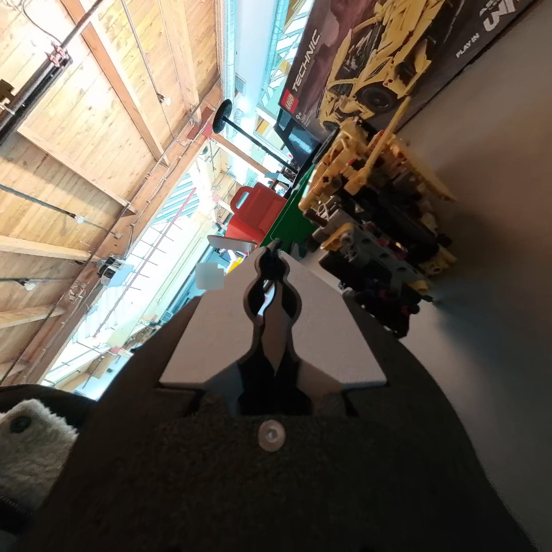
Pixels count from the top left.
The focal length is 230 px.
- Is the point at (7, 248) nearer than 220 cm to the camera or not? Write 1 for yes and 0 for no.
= 0
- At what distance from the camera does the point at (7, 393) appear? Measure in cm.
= 28.7
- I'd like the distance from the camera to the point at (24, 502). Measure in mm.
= 182
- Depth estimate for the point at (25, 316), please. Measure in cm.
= 369.1
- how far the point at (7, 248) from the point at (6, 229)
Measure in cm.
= 32.7
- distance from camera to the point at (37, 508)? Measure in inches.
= 7.3
